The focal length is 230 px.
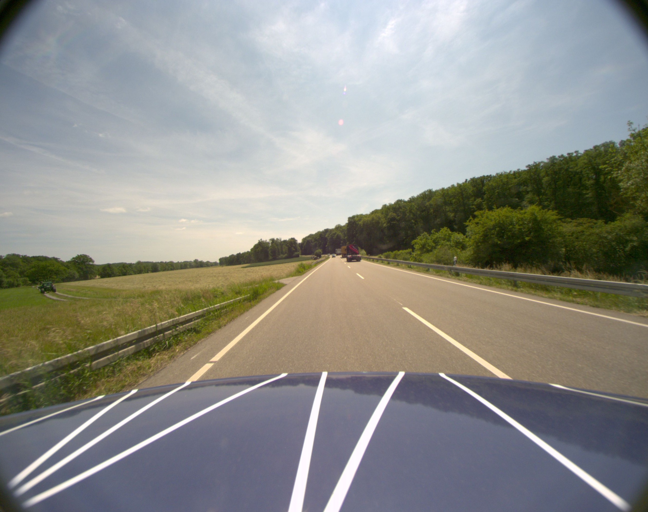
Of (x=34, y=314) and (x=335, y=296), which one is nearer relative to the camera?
(x=335, y=296)

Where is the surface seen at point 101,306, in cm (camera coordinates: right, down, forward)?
(-2146, 463, 2187)

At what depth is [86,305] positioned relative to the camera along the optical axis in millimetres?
23795

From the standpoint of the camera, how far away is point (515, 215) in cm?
2057

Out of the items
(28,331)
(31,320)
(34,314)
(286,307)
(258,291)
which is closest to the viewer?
(286,307)

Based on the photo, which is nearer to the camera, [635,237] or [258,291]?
[258,291]

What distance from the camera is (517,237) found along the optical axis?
18734 mm

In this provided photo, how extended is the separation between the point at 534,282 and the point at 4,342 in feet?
84.9

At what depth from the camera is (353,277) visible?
16.5 m

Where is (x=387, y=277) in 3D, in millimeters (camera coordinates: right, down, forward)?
(4247, 1285, 15429)

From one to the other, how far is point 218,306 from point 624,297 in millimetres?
10240

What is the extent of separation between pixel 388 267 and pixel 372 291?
15652mm

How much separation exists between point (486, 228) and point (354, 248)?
27.2m

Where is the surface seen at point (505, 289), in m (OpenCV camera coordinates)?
(7.03, 1.19, 8.85)

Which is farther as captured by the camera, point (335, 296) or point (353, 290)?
point (353, 290)

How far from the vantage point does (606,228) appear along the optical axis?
1843 centimetres

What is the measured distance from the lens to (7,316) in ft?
67.4

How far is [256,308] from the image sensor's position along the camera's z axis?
24.8 ft

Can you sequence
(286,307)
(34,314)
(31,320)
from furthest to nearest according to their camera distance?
(34,314)
(31,320)
(286,307)

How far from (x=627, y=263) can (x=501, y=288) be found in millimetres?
17417

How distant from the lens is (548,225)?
19.3 m

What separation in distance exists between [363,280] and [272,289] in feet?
19.3

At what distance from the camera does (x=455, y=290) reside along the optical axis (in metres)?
9.57
